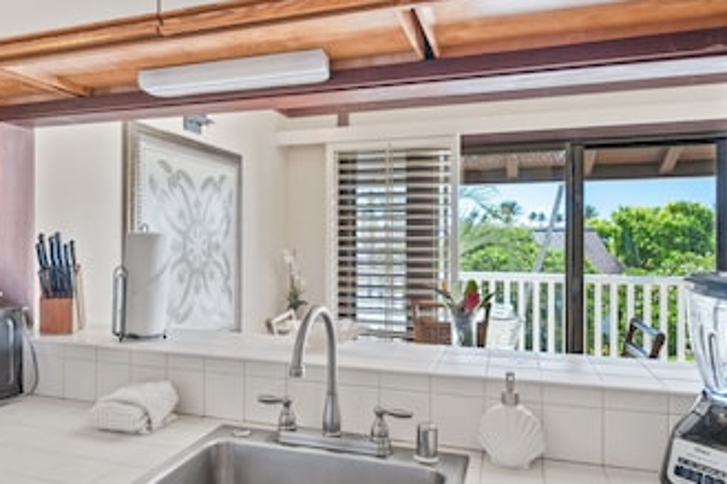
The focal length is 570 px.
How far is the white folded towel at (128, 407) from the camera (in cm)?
136.2
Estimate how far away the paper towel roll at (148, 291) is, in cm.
166.4
